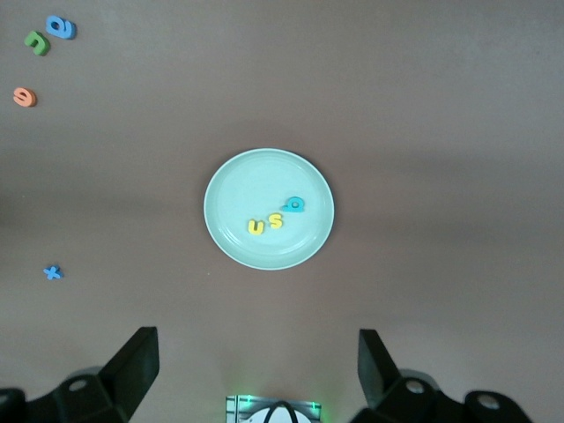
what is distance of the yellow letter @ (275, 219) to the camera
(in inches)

about 21.2 inches

